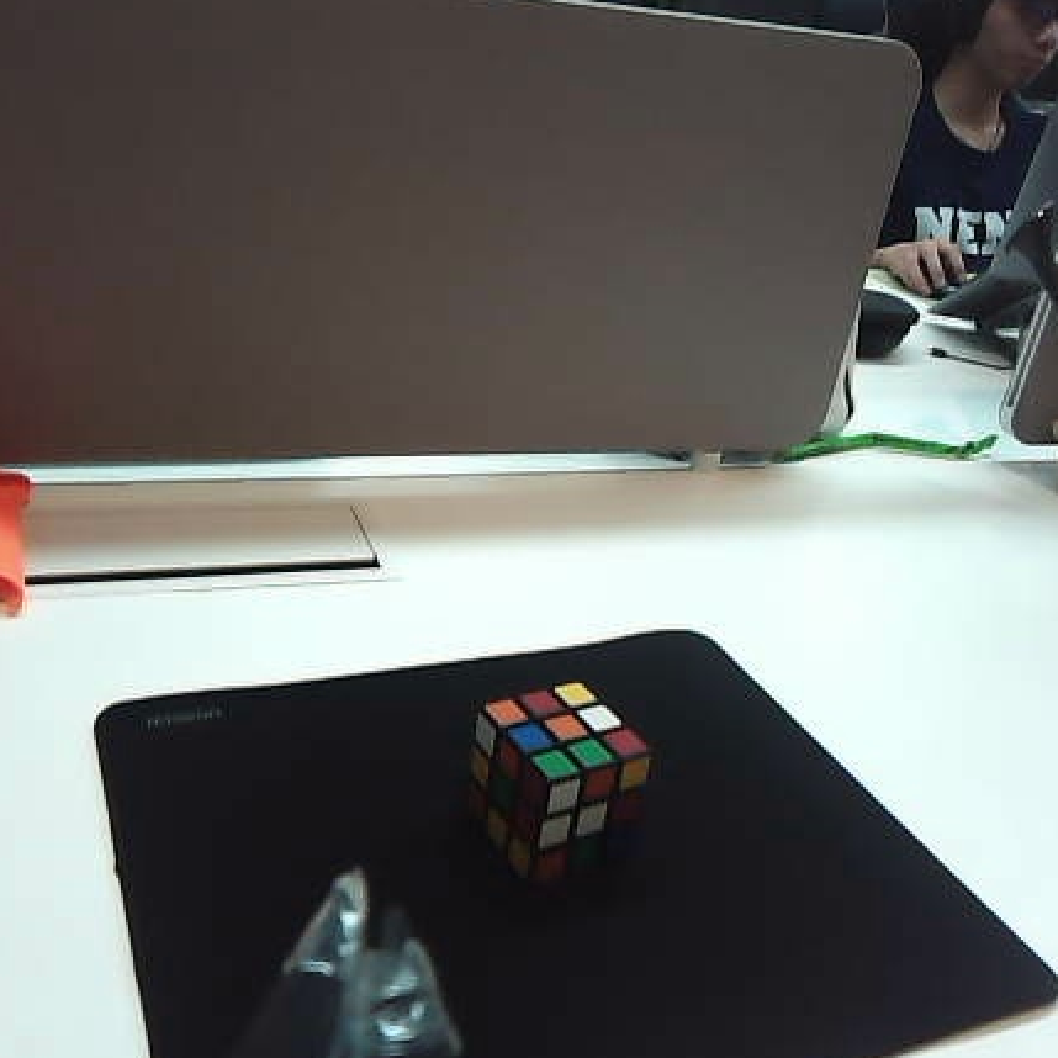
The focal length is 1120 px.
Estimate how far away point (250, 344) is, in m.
0.765
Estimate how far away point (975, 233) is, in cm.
200.3
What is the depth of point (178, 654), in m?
0.613
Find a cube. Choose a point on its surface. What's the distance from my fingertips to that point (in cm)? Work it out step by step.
Where the fingertips would meet: pixel (360, 955), depth ~ 9.5 cm
Cube: pixel (561, 773), depth ~ 46.5 cm
Ahead = object depth - fingertip depth = 46.5 - 9.5 = 37.0 cm
Right of the fingertips ~ 4.7 cm
Down from the fingertips ~ 7.3 cm
Straight-line distance = sqrt(ahead**2 + right**2 + down**2) = sqrt(37.0**2 + 4.7**2 + 7.3**2) = 38.0 cm
